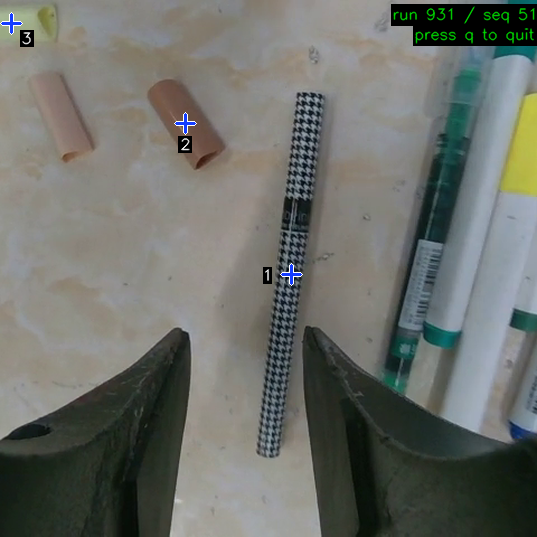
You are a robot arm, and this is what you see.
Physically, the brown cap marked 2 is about 3 cm in length.
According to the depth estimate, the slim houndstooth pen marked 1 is 17 cm from the camera.
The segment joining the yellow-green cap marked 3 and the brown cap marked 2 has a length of 8 cm.
